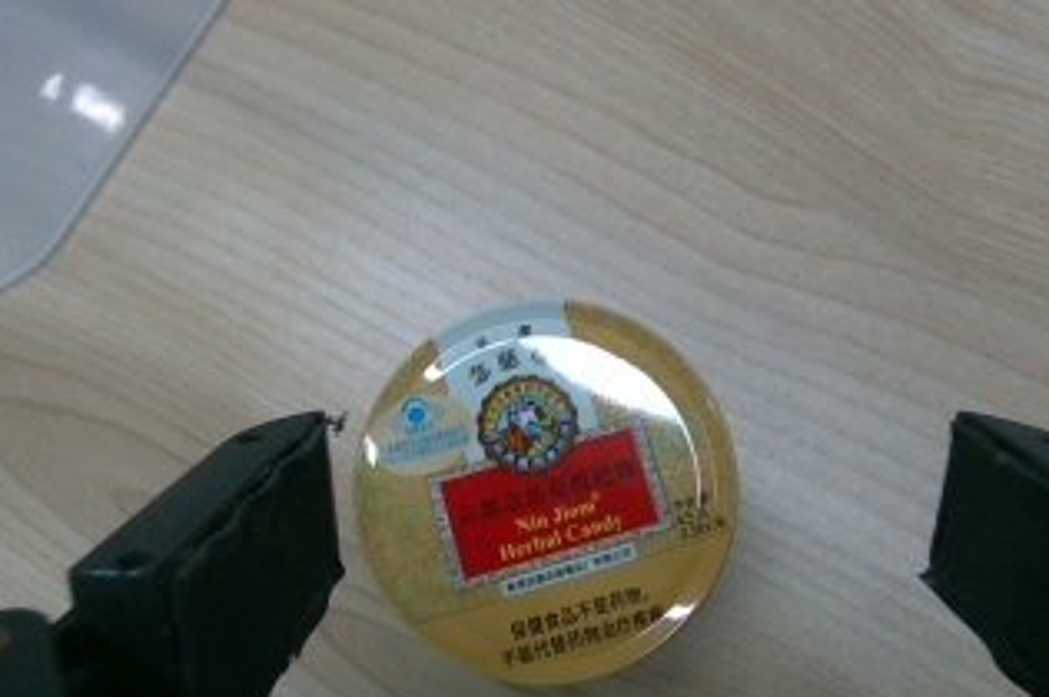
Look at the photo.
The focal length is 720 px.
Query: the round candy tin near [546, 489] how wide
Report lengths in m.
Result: About 0.068 m.
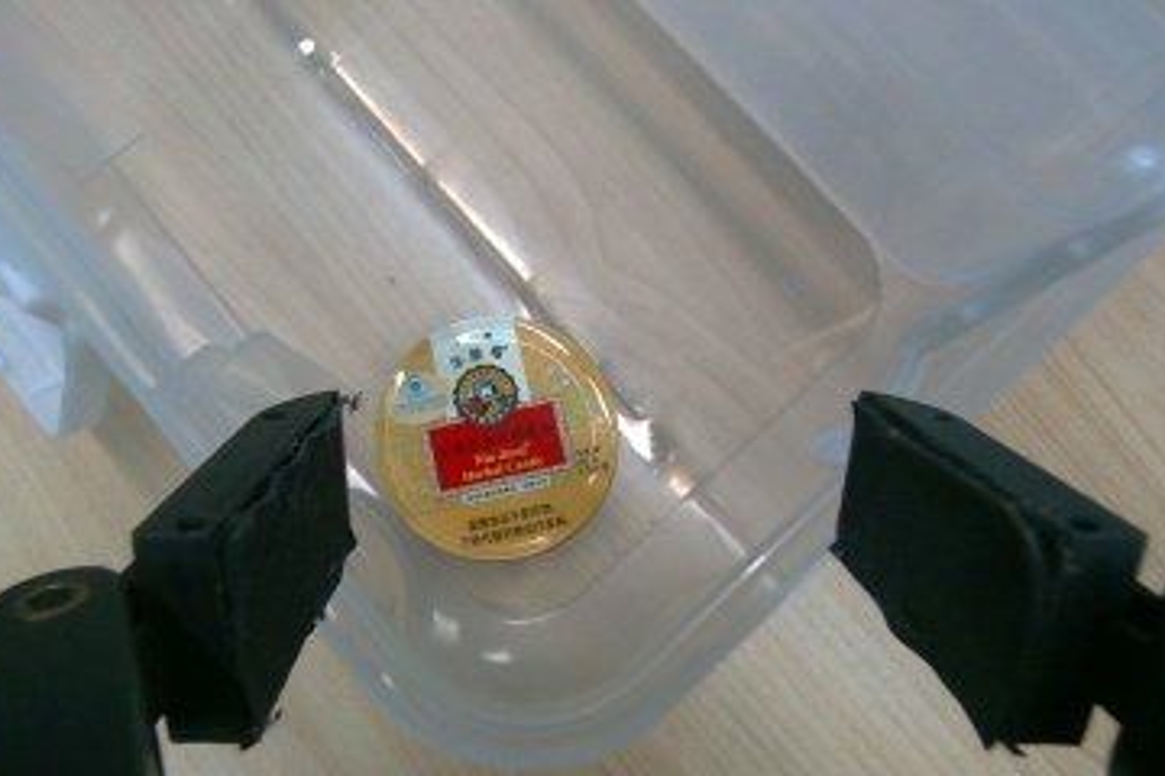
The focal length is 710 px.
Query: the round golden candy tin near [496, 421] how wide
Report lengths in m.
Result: About 0.067 m.
